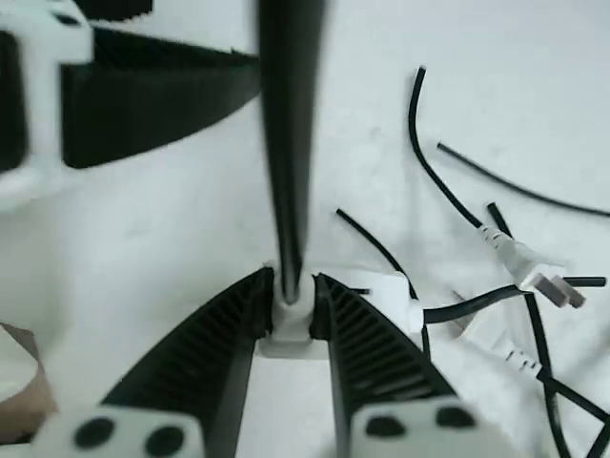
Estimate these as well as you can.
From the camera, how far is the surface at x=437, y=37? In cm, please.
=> 31.0 centimeters
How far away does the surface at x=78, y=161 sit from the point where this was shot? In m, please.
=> 0.103 meters
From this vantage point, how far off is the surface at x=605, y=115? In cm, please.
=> 29.0 centimeters
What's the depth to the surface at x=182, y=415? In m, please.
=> 0.078 meters
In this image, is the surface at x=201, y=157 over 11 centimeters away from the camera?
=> Yep
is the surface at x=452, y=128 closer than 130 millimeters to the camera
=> Nope
